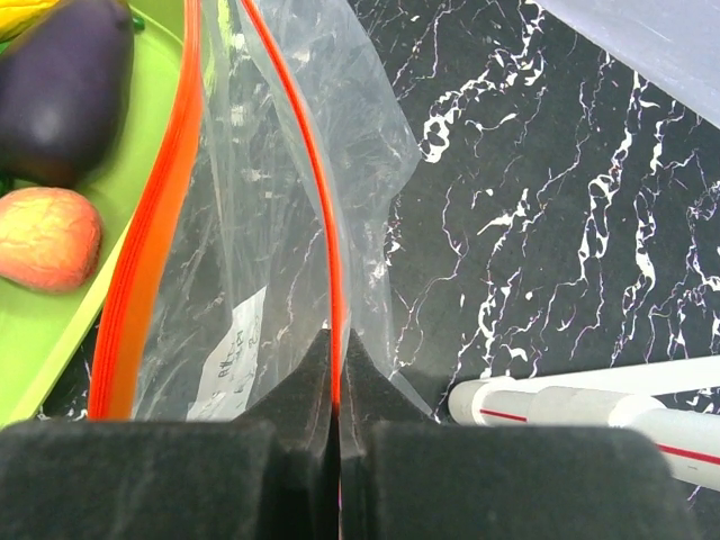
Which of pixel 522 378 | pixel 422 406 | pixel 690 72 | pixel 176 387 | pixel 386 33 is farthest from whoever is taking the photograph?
pixel 690 72

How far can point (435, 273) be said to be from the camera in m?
0.382

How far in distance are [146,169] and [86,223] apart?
0.241 feet

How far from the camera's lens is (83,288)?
308 mm

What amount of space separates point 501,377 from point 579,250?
0.139 meters

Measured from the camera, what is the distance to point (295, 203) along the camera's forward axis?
36.2 centimetres

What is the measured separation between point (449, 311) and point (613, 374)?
0.138 m

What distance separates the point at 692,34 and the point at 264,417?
0.524 m

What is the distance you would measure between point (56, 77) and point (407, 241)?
0.252m

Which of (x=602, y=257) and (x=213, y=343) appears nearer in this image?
(x=213, y=343)

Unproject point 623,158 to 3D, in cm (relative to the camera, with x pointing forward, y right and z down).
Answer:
(45.1, 24.0, -10.2)

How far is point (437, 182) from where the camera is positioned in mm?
397

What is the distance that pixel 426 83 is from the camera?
1.350ft

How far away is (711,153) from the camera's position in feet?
1.575

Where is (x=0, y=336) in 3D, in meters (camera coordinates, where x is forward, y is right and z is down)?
(0.292, -0.223, 0.042)

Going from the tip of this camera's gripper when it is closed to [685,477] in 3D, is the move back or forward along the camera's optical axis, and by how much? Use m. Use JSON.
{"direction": "forward", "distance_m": 0.024}

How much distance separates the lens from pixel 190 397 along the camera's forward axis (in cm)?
31.6

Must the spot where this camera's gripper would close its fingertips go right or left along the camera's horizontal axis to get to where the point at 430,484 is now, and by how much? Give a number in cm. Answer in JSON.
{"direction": "right", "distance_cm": 1.8}

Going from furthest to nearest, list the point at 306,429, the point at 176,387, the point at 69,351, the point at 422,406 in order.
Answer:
the point at 422,406 > the point at 176,387 > the point at 69,351 > the point at 306,429

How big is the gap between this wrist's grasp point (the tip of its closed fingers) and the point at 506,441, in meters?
0.118

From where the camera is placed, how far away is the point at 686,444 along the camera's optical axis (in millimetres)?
171

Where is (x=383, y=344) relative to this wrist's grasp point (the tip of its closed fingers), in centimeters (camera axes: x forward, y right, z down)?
(21.1, 3.0, 3.6)

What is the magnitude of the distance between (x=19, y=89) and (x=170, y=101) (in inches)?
4.03

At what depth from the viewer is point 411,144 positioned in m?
0.397

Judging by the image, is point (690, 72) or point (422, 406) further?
point (690, 72)

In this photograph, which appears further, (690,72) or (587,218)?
(690,72)

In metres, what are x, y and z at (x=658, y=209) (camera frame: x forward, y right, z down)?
(0.450, 0.272, -0.055)
